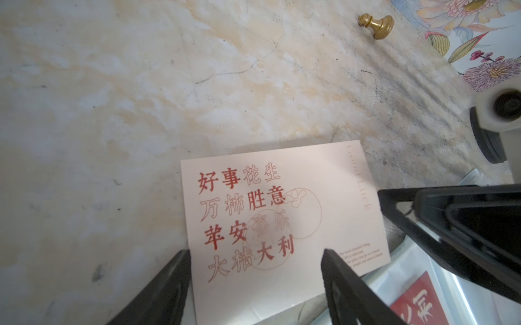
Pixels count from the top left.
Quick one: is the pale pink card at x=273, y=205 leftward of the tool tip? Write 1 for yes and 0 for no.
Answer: 0
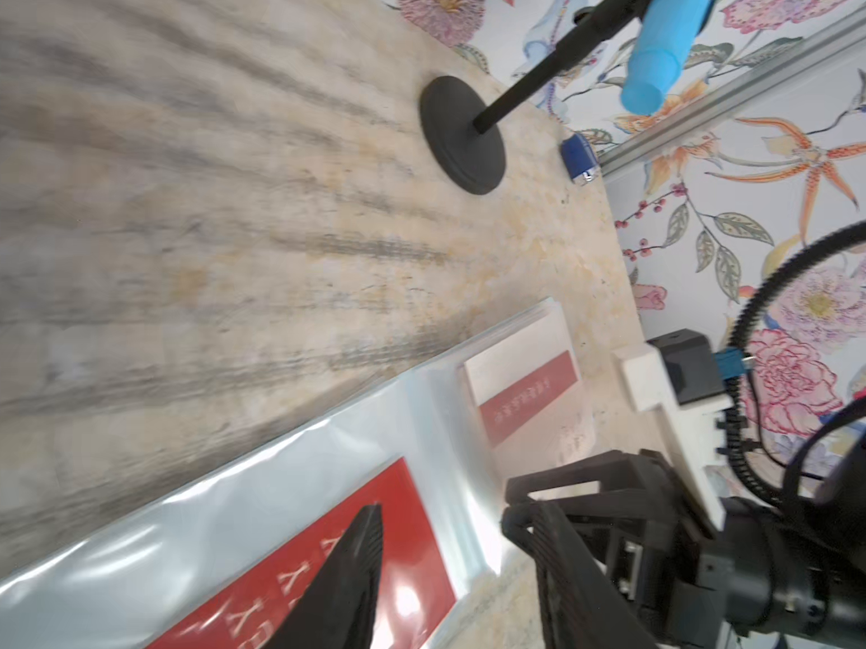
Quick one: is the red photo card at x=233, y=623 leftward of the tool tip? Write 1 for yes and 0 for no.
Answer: 1
